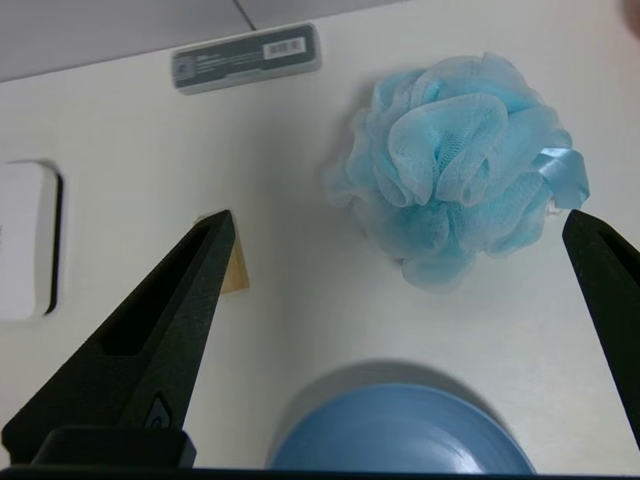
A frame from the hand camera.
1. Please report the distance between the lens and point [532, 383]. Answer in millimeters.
The camera sees point [532, 383] at a depth of 298 millimeters.
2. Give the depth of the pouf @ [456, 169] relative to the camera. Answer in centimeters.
The pouf @ [456, 169] appears at a camera distance of 22.0 centimeters.
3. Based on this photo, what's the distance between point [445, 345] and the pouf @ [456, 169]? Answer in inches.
The 3D distance between point [445, 345] and the pouf @ [456, 169] comes to 5.9 inches.
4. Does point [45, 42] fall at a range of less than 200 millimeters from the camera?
No.
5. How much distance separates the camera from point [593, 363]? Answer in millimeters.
The camera sees point [593, 363] at a depth of 290 millimeters.
